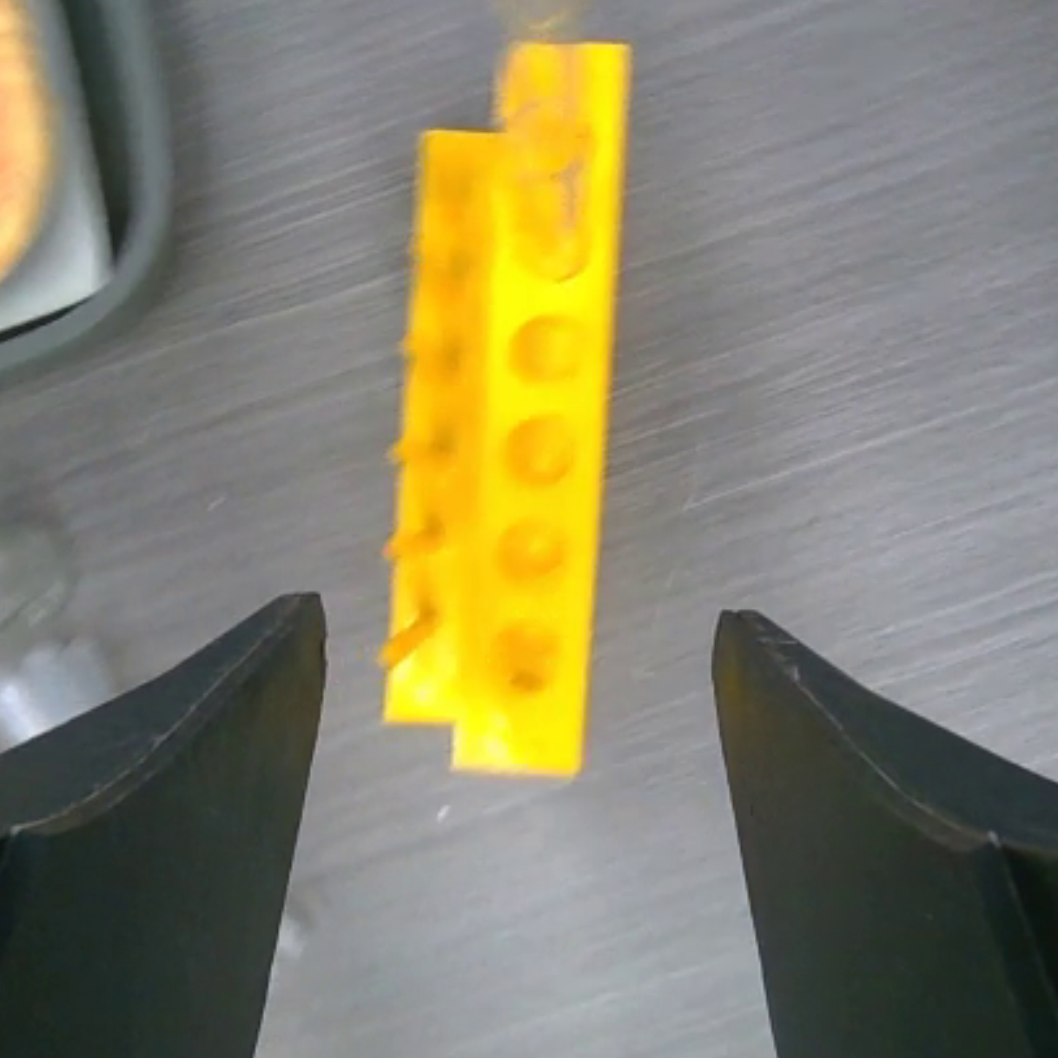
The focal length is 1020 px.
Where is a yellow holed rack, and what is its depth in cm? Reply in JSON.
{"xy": [491, 551], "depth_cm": 31.5}
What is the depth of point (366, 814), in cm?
40.4
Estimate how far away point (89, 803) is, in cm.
7.6
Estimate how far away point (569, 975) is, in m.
0.40
